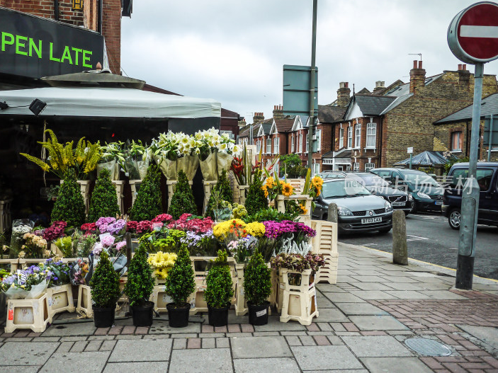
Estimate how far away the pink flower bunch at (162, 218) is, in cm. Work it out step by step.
Edge pixels: (151, 220), (173, 220)
Physical span ≈ 27.0 cm
Apparent span = 173 - 151 = 22 px
Focal length ≈ 420 px
Distance from the camera = focal length × physical span / apparent span = 420 × 27.0 / 22 = 515.5 cm
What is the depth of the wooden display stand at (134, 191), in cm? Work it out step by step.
Edge pixels: (141, 179), (132, 205)
Physical span ≈ 37.4 cm
Apparent span = √((141 - 132)² + (205 - 179)²) = 28 px
Distance from the camera = focal length × physical span / apparent span = 420 × 37.4 / 28 = 561.0 cm
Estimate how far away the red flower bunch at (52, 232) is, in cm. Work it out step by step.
Edge pixels: (41, 235), (67, 224)
Physical span ≈ 33.2 cm
Apparent span = √((67 - 41)² + (235 - 224)²) = 28 px
Distance from the camera = focal length × physical span / apparent span = 420 × 33.2 / 28 = 498.0 cm
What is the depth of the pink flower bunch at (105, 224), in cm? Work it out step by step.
Edge pixels: (114, 217), (100, 233)
Physical span ≈ 24.3 cm
Apparent span = √((114 - 100)² + (233 - 217)²) = 21 px
Distance from the camera = focal length × physical span / apparent span = 420 × 24.3 / 21 = 486.0 cm
